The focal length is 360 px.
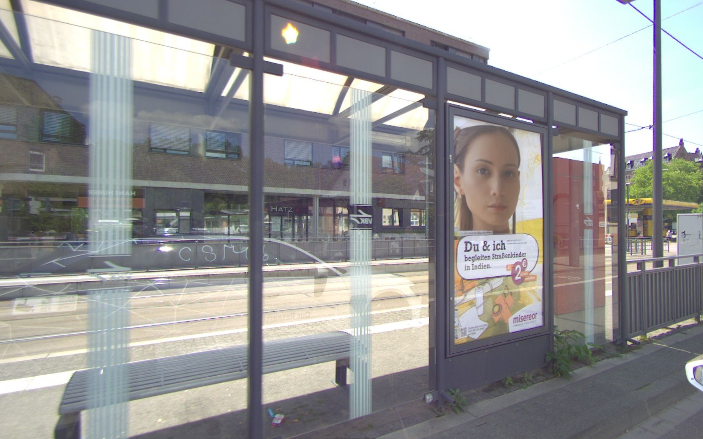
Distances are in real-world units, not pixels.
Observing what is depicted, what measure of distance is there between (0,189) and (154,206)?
69.2 feet

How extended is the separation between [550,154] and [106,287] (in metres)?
10.1

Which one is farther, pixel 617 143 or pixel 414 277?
pixel 414 277

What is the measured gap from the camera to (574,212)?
3.79m

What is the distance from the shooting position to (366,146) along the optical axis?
8.00ft

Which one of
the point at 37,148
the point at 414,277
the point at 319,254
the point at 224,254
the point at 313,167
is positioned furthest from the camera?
the point at 313,167

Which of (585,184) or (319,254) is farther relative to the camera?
(319,254)

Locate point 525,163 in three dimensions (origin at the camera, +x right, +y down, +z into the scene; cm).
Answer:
(155, -51, 326)

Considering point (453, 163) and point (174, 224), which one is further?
point (174, 224)

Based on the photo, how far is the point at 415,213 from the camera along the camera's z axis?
95.8ft

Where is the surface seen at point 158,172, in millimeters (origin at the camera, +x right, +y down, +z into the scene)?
(-10852, -2658, 20021)

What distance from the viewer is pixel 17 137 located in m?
1.51

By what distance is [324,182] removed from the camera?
81.8ft

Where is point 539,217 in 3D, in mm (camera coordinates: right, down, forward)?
(1700, -42, 3310)

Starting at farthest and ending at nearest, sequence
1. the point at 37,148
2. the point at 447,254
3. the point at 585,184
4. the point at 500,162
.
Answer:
the point at 585,184
the point at 500,162
the point at 447,254
the point at 37,148

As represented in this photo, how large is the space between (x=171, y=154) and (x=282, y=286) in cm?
1429

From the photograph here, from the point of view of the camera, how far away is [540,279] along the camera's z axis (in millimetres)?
3362

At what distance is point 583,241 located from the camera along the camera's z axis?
12.4ft

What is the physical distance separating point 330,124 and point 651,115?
14.2 ft

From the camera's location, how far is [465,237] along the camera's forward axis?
2864 mm

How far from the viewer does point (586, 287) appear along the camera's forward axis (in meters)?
3.78

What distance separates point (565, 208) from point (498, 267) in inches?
49.0

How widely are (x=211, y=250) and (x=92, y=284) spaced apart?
12.4 feet
